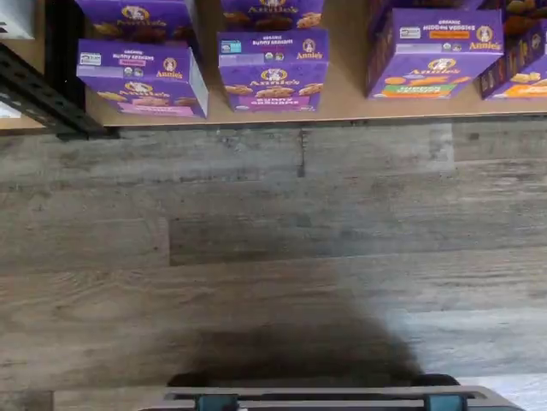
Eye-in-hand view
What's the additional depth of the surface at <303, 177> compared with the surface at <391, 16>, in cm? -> About 24.7 centimetres.
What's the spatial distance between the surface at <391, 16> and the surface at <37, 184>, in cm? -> It's about 64.2 centimetres.
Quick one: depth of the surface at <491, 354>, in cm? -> Around 87.9 centimetres.
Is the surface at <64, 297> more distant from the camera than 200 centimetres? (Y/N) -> N.
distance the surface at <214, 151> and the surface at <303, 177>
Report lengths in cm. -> 16.5 centimetres
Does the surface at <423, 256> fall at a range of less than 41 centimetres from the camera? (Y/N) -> N.
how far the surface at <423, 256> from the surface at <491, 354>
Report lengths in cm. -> Roughly 19.7 centimetres.
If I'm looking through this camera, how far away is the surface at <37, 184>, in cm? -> It's 89.7 centimetres away.
